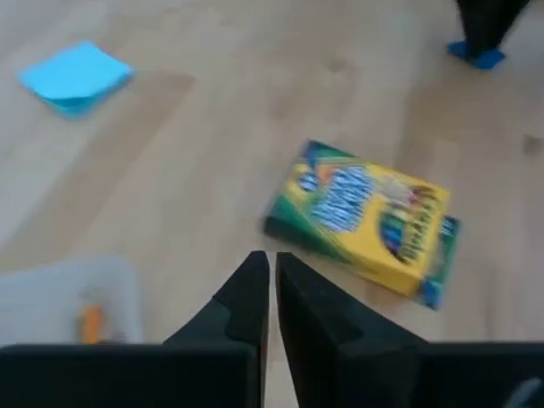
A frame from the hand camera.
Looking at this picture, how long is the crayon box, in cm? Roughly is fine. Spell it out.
twelve centimetres
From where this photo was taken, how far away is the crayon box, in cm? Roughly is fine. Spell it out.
twenty-three centimetres
